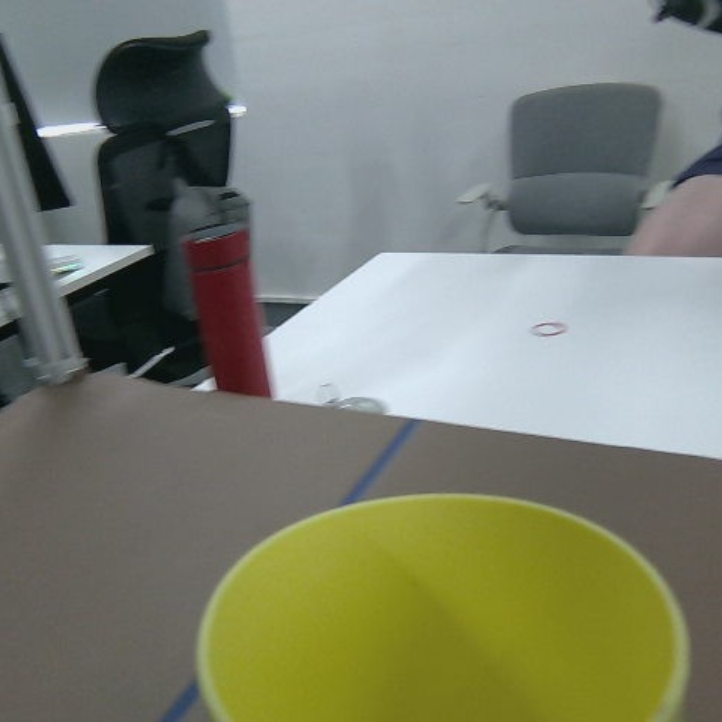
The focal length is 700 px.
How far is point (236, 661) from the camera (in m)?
0.127
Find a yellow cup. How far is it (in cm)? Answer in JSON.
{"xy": [433, 608], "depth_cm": 15.0}
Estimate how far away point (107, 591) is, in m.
0.420
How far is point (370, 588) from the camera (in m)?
0.145
